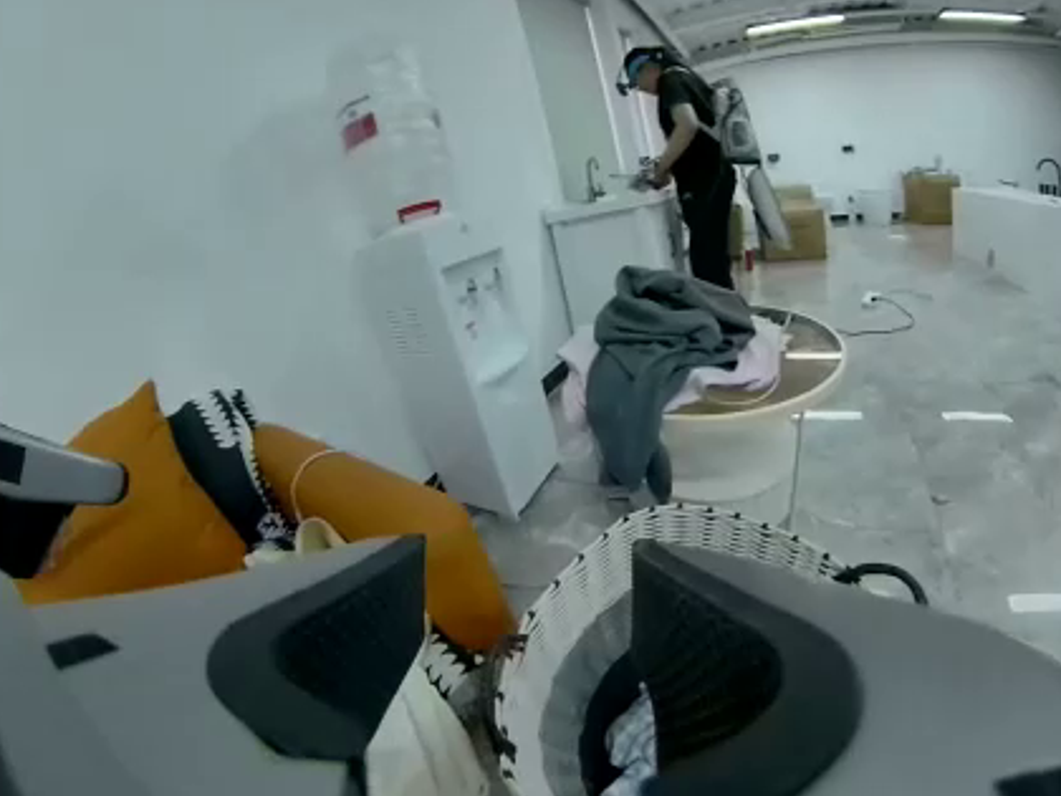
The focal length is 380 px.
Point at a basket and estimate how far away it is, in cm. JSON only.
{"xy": [574, 630], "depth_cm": 43.0}
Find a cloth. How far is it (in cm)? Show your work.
Location: (665, 324)
Edges: (605, 465), (697, 282)
Size in pixels = √((697 - 605)² + (465 - 282)²) = 205 px
Actual size ≈ 36.3 cm
Distance from the camera = focal length · actual size / size in pixels = 380 · 36.3 / 205 = 67.3 cm
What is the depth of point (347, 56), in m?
0.73
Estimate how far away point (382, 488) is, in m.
0.44
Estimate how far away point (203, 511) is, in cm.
49.6
